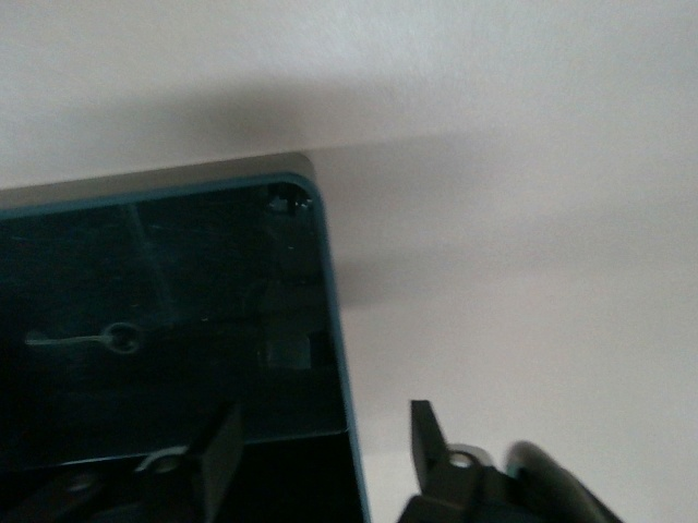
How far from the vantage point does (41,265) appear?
217mm

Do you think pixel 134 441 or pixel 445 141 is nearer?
pixel 445 141

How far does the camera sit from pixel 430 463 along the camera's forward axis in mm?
116

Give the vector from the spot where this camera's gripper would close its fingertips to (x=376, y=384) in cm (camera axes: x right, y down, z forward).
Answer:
(3.0, 3.2, 15.5)

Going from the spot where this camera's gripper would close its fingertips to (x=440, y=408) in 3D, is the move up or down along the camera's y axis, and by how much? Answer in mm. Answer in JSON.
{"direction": "down", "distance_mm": 54}

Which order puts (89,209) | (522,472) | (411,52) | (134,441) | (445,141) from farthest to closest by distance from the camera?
(134,441) → (445,141) → (411,52) → (89,209) → (522,472)

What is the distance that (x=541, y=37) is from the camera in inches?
8.82

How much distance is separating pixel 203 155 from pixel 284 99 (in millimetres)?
57

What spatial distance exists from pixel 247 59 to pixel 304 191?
0.274ft

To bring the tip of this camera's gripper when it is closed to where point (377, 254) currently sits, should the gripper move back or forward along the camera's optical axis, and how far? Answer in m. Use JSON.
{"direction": "forward", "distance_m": 0.110}

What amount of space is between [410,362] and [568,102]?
0.197 meters

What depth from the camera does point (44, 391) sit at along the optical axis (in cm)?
25.6

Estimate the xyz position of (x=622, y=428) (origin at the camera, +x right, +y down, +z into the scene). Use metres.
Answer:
(0.224, 0.138, 0.347)

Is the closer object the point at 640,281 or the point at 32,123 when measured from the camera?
the point at 32,123

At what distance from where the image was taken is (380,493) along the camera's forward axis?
36.8 cm

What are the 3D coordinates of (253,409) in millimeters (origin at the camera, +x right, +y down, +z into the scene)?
(-63, 93, 268)

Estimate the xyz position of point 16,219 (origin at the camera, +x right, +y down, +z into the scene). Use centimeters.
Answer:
(-16.1, -2.1, 20.1)

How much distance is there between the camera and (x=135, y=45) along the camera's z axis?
0.219 m

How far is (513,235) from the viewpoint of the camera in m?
0.272

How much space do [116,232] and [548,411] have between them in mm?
331

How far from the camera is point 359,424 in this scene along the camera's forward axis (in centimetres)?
33.5

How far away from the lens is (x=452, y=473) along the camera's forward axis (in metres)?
0.106

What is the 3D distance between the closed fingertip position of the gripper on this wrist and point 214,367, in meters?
0.112

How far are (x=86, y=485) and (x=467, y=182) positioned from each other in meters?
0.229

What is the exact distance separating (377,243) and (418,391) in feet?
0.417

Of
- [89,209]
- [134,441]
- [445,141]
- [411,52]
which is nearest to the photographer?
[89,209]

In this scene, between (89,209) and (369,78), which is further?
(369,78)
